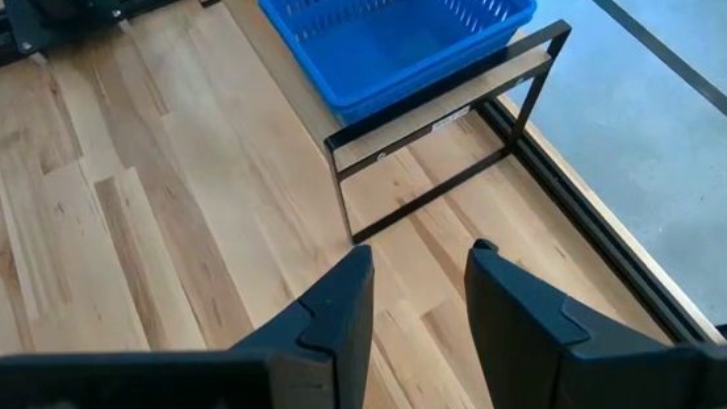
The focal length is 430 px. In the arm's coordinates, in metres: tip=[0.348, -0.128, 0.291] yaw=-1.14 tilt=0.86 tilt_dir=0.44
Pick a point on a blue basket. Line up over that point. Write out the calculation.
Blue basket: pixel (387, 17)
Spot straight below the gripper: (401, 375)
Error right in the picture ~ -0.012 m
Error up in the picture ~ 0.255 m
Picture right, in the arm's axes = (cos(yaw), sin(yaw)) = (cos(-1.14), sin(-1.14)) = (0.418, -0.909)
Picture up, in the arm's axes = (-sin(yaw), cos(yaw)) = (0.909, 0.418)
Move = error right * picture right + error up * picture up = -0.012 * (0.418, -0.909) + 0.255 * (0.909, 0.418) = (0.227, 0.117) m
New position = tip + move = (0.348, -0.128) + (0.227, 0.117) = (0.575, -0.011) m
Length of the move = sqrt(0.227**2 + 0.117**2) = 0.255 m
Already lined up (within 0.02 m)? 0.255 >= 0.02, so no
